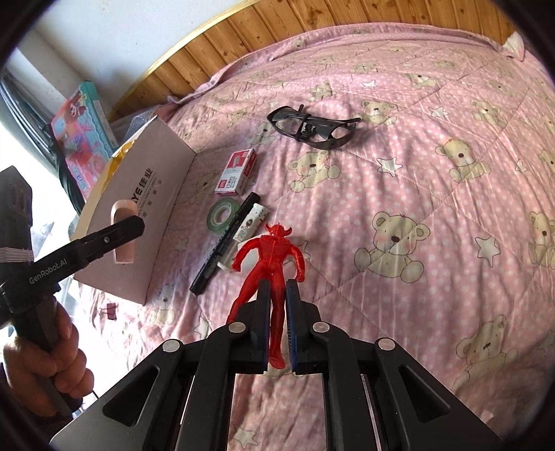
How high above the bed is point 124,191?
Approximately 3.7 in.
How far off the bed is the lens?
Approximately 6.7 in.
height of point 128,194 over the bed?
Approximately 3.4 in.
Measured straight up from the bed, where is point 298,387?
Approximately 0.0 in.
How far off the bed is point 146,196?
Approximately 2.2 in.
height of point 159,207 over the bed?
Approximately 1.0 in.
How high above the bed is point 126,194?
Approximately 3.5 in.
